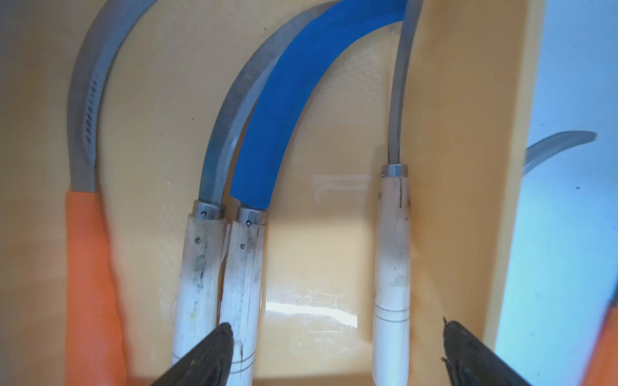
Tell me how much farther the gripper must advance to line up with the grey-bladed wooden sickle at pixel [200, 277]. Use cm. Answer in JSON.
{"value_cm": 3.3}
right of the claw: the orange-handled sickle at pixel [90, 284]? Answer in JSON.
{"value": false}
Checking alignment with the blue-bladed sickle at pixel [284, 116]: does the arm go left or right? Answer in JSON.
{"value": "left"}
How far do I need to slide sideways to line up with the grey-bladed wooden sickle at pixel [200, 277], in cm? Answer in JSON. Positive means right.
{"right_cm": -7.1}
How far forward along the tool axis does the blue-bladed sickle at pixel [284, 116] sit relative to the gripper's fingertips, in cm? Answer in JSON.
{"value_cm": 7.2}
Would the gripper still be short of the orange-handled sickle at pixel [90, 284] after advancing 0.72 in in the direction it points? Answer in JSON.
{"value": true}
